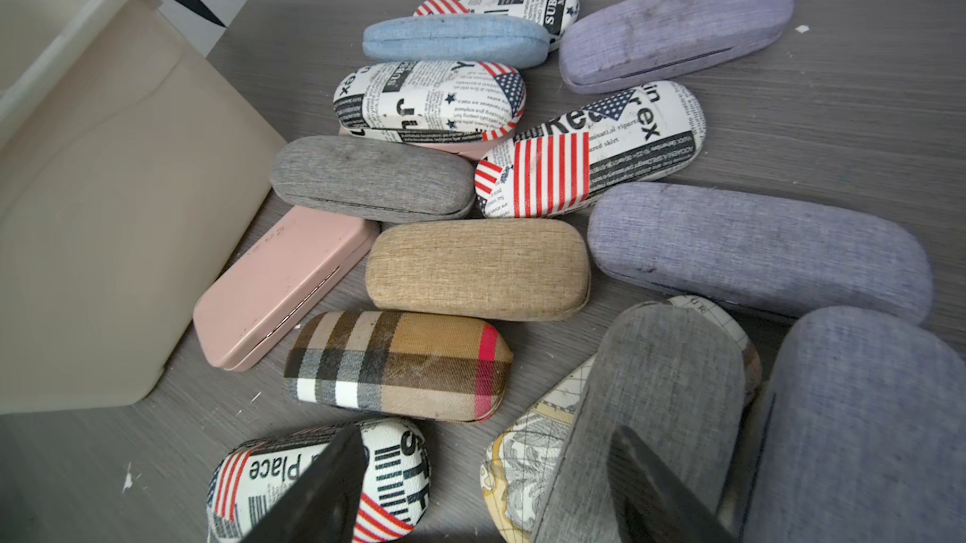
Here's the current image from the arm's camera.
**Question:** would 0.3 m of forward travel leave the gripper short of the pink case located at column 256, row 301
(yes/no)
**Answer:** No

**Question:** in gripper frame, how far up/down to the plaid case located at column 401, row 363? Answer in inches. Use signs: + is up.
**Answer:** -2.8

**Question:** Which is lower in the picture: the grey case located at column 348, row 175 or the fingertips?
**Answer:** The fingertips

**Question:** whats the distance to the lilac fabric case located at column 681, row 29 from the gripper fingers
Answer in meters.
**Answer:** 0.277

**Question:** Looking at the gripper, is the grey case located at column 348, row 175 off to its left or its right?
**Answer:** left

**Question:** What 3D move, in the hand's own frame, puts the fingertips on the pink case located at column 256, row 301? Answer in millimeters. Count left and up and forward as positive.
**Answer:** 183, -76, 164

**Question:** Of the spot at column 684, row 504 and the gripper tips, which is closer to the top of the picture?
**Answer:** The gripper tips

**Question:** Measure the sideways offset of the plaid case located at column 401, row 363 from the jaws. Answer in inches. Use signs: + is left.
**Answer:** 2.2

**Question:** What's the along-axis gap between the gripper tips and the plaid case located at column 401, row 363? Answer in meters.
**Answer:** 0.099

